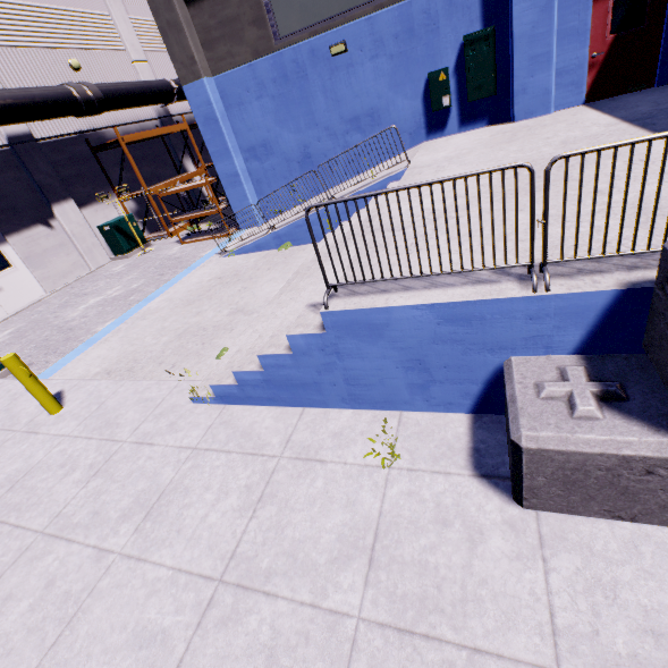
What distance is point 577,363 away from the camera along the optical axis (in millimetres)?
2966

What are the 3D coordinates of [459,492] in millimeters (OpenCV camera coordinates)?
(1110, 1391, 3223)

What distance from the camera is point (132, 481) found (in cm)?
443

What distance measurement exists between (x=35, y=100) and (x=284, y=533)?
1677 centimetres

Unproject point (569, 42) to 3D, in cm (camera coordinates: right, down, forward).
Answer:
(588, -727, 875)

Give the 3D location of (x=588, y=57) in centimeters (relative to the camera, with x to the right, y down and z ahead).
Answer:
(637, -694, 881)

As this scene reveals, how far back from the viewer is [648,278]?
272 centimetres

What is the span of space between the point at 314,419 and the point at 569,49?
36.5 feet

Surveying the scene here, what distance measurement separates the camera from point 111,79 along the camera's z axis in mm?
16808

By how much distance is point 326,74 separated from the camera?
10955mm

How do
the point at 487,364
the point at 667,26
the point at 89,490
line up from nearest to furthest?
the point at 487,364 → the point at 89,490 → the point at 667,26

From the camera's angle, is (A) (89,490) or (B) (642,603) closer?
(B) (642,603)

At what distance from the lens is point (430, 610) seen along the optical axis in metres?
2.60

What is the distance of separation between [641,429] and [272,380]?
139 inches

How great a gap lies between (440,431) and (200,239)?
1389 centimetres

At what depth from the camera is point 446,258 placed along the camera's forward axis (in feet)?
12.9

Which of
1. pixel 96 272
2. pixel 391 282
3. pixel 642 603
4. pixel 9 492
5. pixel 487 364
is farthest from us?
pixel 96 272

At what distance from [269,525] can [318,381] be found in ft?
5.11

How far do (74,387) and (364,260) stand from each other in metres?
6.04

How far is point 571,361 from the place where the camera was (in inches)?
118

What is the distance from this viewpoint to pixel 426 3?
9329 mm

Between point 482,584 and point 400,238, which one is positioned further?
point 400,238

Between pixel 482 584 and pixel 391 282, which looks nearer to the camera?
pixel 482 584
